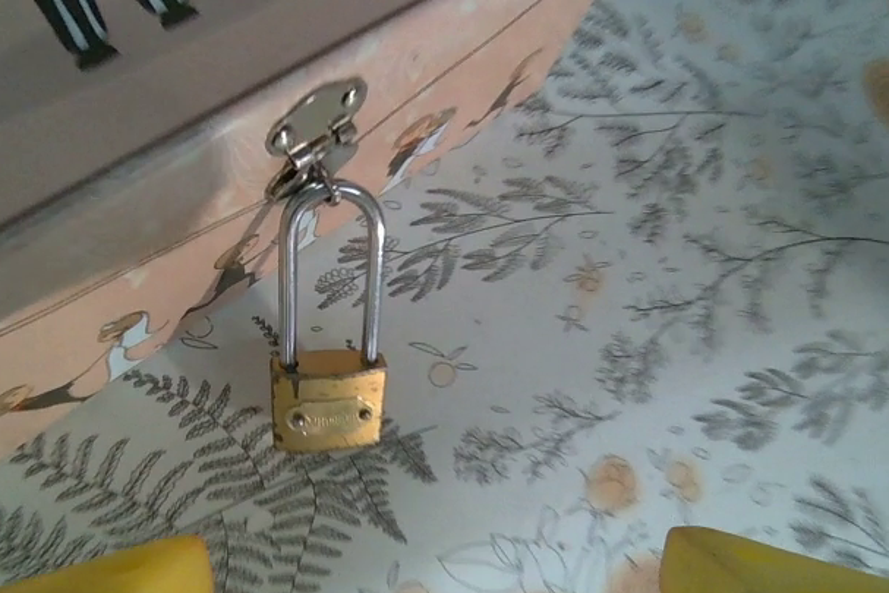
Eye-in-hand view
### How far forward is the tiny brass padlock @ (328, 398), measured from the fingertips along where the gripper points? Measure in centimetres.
Roughly 5.8 centimetres ahead of the tips.

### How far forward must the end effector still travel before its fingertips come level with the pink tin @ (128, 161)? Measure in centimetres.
1.9 centimetres or so.

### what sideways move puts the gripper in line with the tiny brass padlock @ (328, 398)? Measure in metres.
0.027 metres left.

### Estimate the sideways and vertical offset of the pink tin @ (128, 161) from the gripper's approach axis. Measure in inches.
The gripper should go 1.8 inches left and 2.4 inches up.

